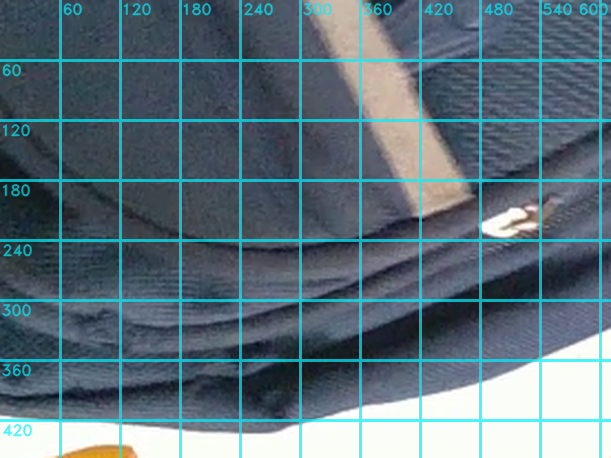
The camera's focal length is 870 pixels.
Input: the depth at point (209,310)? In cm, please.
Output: Approximately 14.0 cm
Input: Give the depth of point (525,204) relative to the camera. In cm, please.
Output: Approximately 14.9 cm
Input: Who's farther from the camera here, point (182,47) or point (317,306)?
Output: Point (317,306)
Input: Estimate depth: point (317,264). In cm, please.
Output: Approximately 13.7 cm
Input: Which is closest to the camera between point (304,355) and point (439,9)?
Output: Point (439,9)
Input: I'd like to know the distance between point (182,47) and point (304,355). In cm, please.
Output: Approximately 7.1 cm
